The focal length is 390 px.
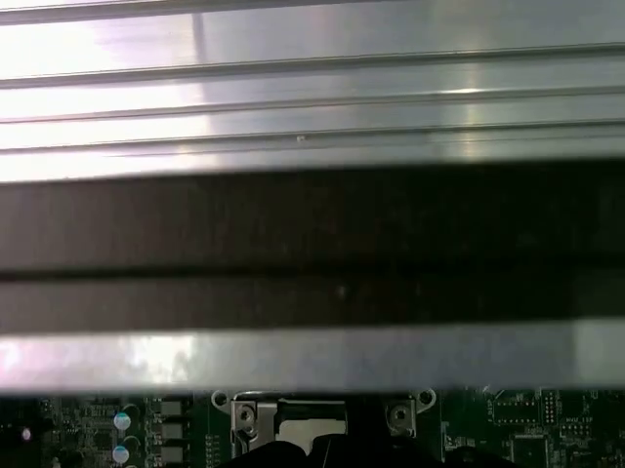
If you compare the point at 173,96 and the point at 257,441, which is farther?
the point at 173,96

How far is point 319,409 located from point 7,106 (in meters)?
0.235

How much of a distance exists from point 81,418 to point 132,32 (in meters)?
0.202

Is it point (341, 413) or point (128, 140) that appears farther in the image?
point (128, 140)

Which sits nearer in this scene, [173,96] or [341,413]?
[341,413]

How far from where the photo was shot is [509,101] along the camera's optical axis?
0.205 meters

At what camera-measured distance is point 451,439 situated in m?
0.175

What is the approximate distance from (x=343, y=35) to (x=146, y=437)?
226mm

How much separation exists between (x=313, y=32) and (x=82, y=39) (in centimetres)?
12.8

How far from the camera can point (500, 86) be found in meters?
0.204

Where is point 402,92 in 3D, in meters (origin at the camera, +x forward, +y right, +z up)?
(0.208, 0.048, 0.078)

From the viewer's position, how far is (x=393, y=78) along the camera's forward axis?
0.207m

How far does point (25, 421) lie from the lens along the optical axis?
0.186 metres

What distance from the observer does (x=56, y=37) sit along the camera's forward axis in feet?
0.698

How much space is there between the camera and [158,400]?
18.3 centimetres

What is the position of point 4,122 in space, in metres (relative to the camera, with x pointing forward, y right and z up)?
(0.217, -0.175, 0.066)

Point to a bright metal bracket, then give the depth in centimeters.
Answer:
[291,417], 17.3 centimeters

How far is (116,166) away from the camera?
0.214 meters
